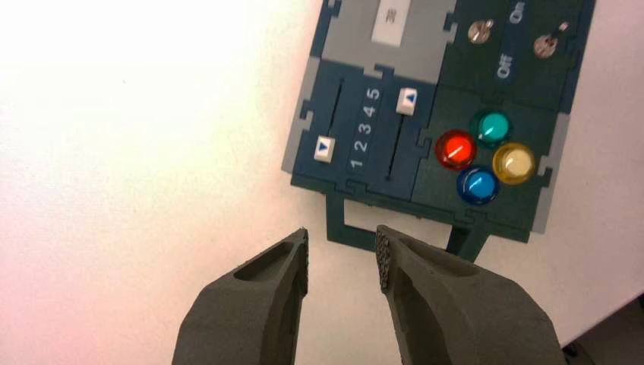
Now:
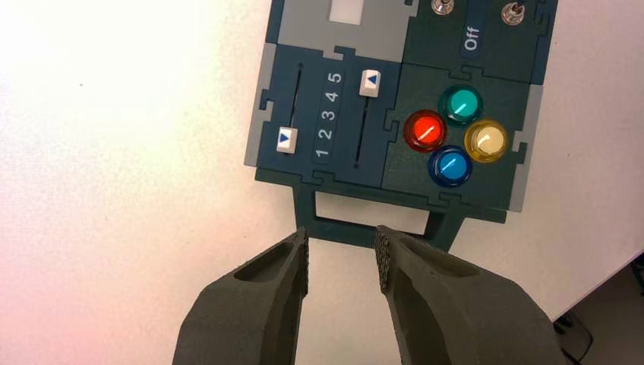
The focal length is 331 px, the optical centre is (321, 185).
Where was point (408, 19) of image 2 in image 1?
[445, 44]
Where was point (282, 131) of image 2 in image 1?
[321, 140]
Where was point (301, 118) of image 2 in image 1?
[339, 129]
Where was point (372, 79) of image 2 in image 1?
[410, 97]
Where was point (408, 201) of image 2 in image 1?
[435, 215]
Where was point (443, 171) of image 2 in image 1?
[470, 189]
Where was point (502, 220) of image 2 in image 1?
[525, 240]
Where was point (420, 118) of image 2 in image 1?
[451, 137]
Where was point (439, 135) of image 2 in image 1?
[469, 155]
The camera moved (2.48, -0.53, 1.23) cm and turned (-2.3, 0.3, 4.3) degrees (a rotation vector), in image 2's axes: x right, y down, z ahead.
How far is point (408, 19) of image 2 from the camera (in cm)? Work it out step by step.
In image 1: (445, 44)
Lens distortion: small
With the camera's turn undone = (445, 44) rotated by (2.3, -0.3, -4.3) degrees = (434, 19)
Disparity in x = 434 − 408 = 26 px
Pixels from centre = 434 − 321 = 113 px
Depth = (focal length × move right − pixels from centre × move ahead) / disparity = (331 × 2.48 − 113 × 1.23) / 26 = (820.88 − 138.99) / 26 = 681.89 / 26 = 26.2 cm
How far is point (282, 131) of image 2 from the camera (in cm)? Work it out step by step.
In image 1: (321, 140)
Lens distortion: small
With the camera's turn undone = (321, 140) rotated by (2.3, -0.3, -4.3) degrees = (315, 127)
Disparity in x = 315 − 282 = 33 px
Pixels from centre = 315 − 321 = -6 px
Depth = (focal length × move right − pixels from centre × move ahead) / disparity = (331 × 2.48 − (-6) × 1.23) / 33 = (820.88 − (-7.38)) / 33 = 828.26 / 33 = 25.1 cm
